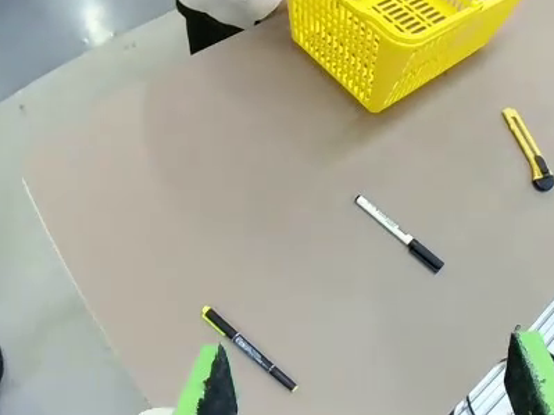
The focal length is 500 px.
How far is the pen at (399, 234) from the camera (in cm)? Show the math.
Physical size ≈ 13.7 cm
Endpoints: (356, 197), (439, 268)
Size in pixels = √((439 - 356)² + (268 - 197)²) = 109 px
Distance = focal length · physical size / size in pixels = 500 · 13.7 / 109 = 62.8 cm
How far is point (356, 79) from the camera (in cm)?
66.3
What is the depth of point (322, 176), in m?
0.643
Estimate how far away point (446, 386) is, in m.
0.539
